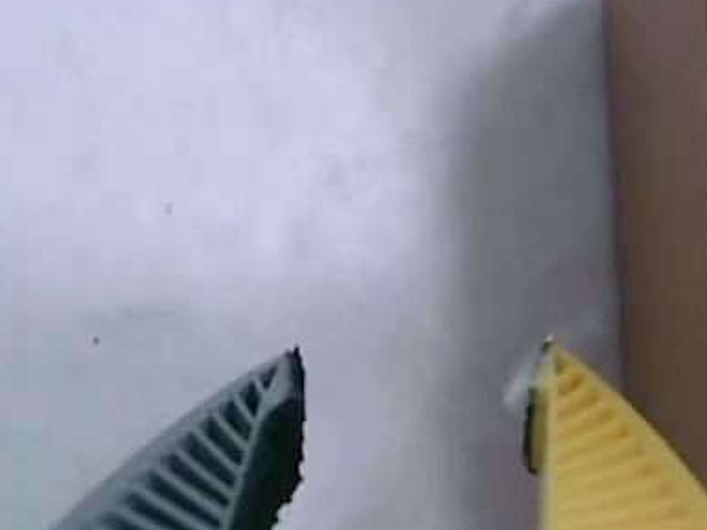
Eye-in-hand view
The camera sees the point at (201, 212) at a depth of 7 in.
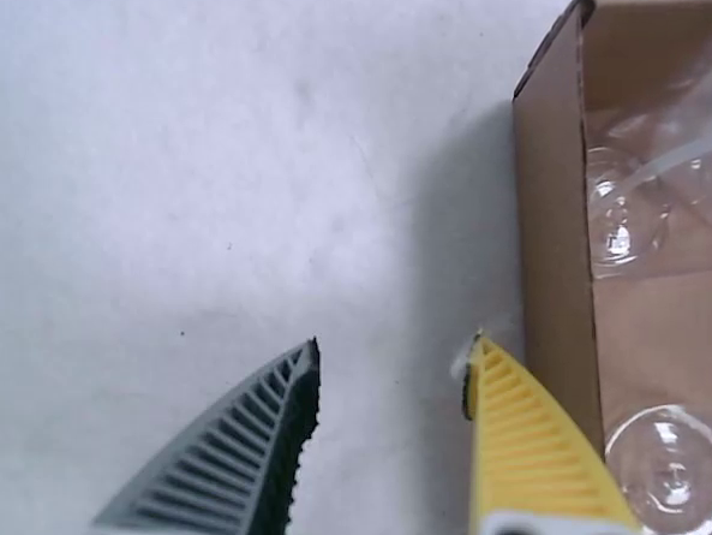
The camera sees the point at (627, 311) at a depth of 6 in.
